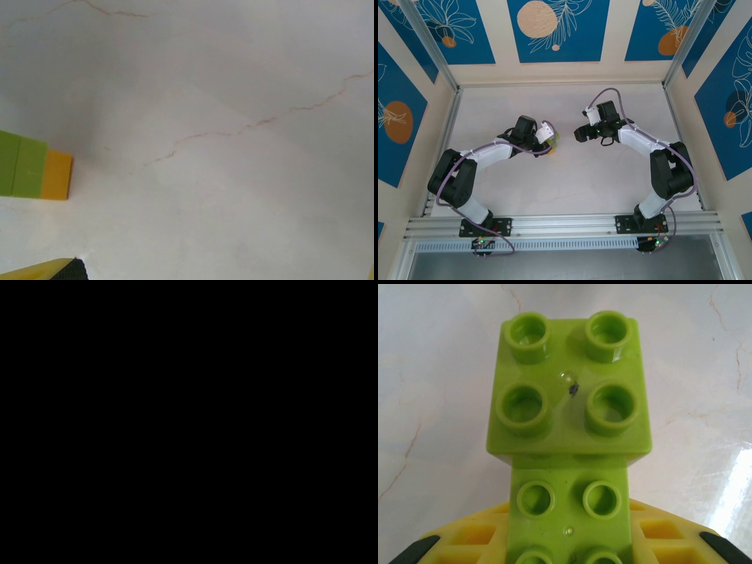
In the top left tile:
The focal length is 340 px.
Left or right: where is the orange brick @ (56,175) relative to the jaws?

Left

For alignment with the green toy blocks @ (9,173), would you move the gripper left or right?

Left

How far ahead along the tool axis is the green toy blocks @ (9,173) from the TCP in centimetres?

Roughly 8.1 cm

Please tell me the depth of the orange brick @ (56,175) as seen from the camera. [centimetres]

Roughly 21.5 cm

